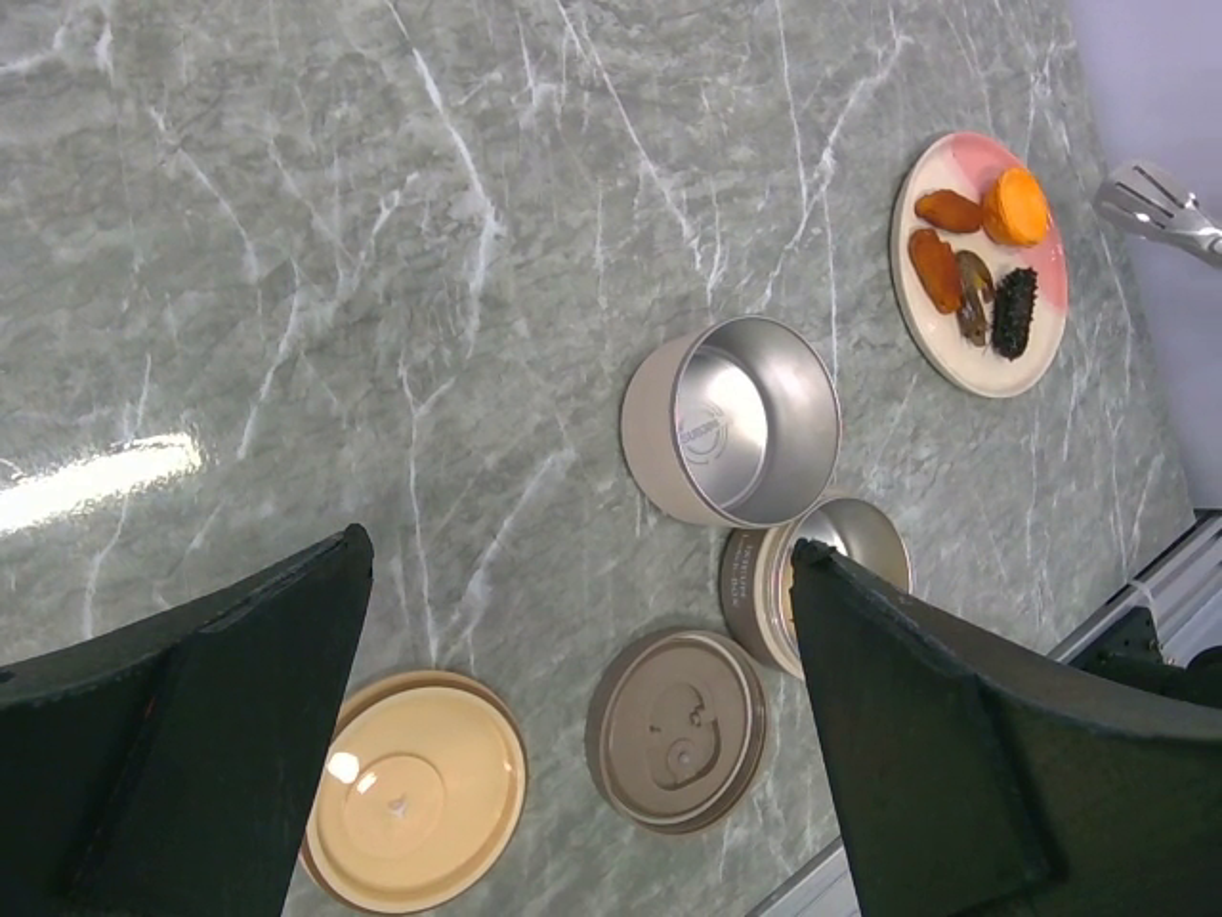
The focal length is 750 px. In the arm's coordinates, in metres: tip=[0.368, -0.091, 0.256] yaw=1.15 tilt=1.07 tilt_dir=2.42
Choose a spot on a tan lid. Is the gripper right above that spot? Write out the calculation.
Tan lid: pixel (422, 791)
Spot straight below the gripper: (360, 546)
Error right in the picture ≈ 0.033 m
Error up in the picture ≈ -0.118 m
Picture right, in the arm's axes = (cos(yaw), sin(yaw)) = (cos(1.15), sin(1.15)) = (0.408, 0.913)
Picture up, in the arm's axes = (-sin(yaw), cos(yaw)) = (-0.913, 0.408)
Move = error right × picture right + error up × picture up = 0.033 × (0.408, 0.913) + (-0.118) × (-0.913, 0.408) = (0.121, -0.018) m
Target = tip + move = (0.368, -0.091) + (0.121, -0.018) = (0.489, -0.109) m
Length of the move = √(0.121² + (-0.018)²) = 0.122 m
Lined up (within 0.02 m)? 0.122 ≥ 0.02, so no
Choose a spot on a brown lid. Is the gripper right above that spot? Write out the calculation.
Brown lid: pixel (676, 730)
Spot straight below the gripper: (360, 546)
Error right in the picture ≈ 0.184 m
Error up in the picture ≈ -0.105 m
Picture right, in the arm's axes = (cos(yaw), sin(yaw)) = (cos(1.15), sin(1.15)) = (0.408, 0.913)
Picture up, in the arm's axes = (-sin(yaw), cos(yaw)) = (-0.913, 0.408)
Move = error right × picture right + error up × picture up = 0.184 × (0.408, 0.913) + (-0.105) × (-0.913, 0.408) = (0.171, 0.125) m
Target = tip + move = (0.368, -0.091) + (0.171, 0.125) = (0.539, 0.034) m
Length of the move = √(0.171² + 0.125²) = 0.212 m
Lined up (within 0.02 m)? 0.212 ≥ 0.02, so no
